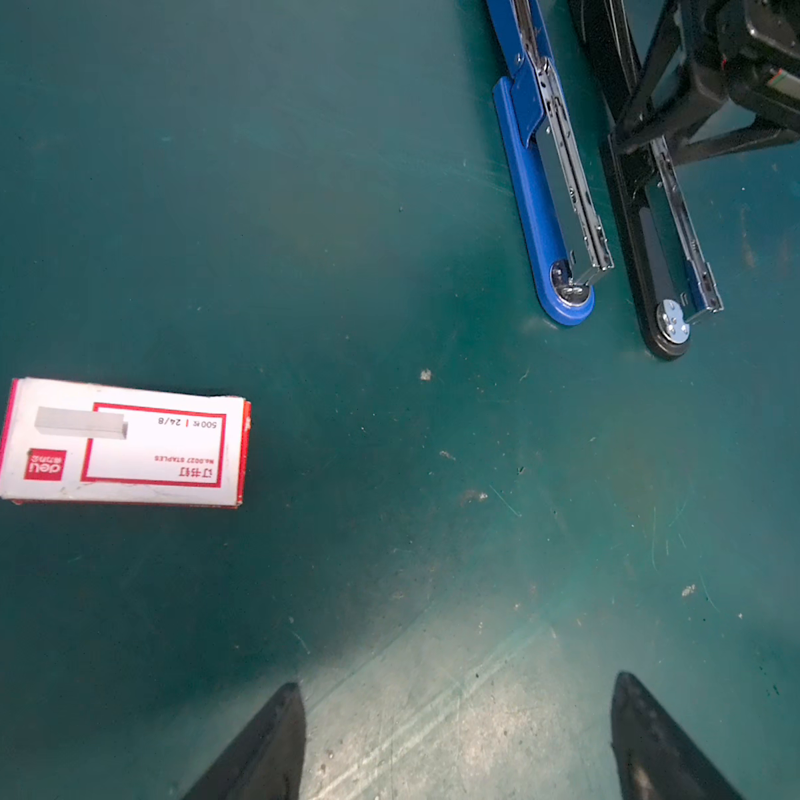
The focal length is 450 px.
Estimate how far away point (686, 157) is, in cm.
28.7
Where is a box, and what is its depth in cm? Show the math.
Location: (97, 443)
Endpoints: (116, 502), (127, 388)
Size in pixels = sqrt((127 - 116)^2 + (502 - 388)^2) = 115 px
Actual size: about 3.7 cm
Distance from the camera = focal length * actual size / size in pixels = 450 * 3.7 / 115 = 14.5 cm
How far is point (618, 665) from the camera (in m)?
0.227
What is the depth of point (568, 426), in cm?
24.7
